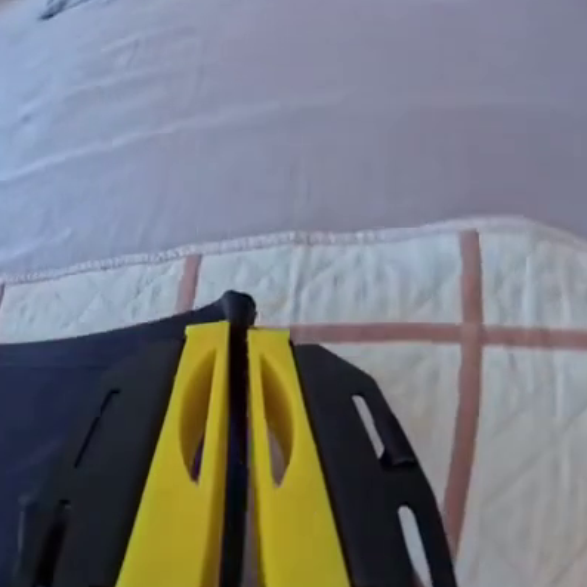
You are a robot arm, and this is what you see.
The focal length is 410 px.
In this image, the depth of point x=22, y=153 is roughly 44.3 centimetres.
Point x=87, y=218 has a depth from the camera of 34.4 centimetres.
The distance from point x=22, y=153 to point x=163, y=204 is 27.6 centimetres.
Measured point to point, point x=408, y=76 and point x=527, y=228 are 20.6 centimetres apart.
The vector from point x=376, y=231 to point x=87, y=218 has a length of 24.7 centimetres.
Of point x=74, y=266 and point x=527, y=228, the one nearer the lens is point x=527, y=228.
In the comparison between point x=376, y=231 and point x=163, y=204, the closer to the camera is point x=376, y=231.
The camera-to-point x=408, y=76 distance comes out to 37.0 centimetres.
